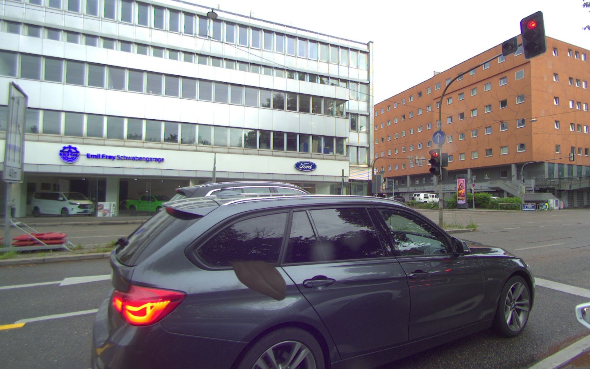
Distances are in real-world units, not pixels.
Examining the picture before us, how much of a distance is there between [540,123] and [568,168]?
1046cm

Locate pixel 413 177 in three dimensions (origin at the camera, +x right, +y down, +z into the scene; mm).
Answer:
(29573, -2170, 77216)

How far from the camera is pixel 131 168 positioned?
72.6 feet

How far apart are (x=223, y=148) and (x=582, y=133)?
6537 cm

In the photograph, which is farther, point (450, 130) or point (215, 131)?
point (450, 130)

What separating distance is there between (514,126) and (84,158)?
6025 cm

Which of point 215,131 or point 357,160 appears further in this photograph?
point 357,160

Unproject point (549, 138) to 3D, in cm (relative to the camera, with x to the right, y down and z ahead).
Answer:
(4256, -777, 5110)

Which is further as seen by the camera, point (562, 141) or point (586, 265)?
point (562, 141)

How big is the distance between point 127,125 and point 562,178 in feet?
216

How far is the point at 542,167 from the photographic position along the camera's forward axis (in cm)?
5015

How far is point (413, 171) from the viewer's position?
73737mm

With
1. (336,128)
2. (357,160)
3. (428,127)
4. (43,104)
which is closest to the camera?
(43,104)

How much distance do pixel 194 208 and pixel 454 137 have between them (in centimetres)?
6935

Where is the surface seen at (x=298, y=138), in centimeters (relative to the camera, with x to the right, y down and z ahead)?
(11, -459, 2986)

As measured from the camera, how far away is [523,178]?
4955 cm

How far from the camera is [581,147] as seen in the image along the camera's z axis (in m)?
54.6

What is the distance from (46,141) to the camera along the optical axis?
20249 mm

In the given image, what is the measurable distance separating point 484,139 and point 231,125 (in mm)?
50855

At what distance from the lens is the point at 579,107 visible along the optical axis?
54660 mm

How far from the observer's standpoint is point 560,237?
10452mm

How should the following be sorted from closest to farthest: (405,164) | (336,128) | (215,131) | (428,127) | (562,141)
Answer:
(215,131)
(336,128)
(562,141)
(428,127)
(405,164)

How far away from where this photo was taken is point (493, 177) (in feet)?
169
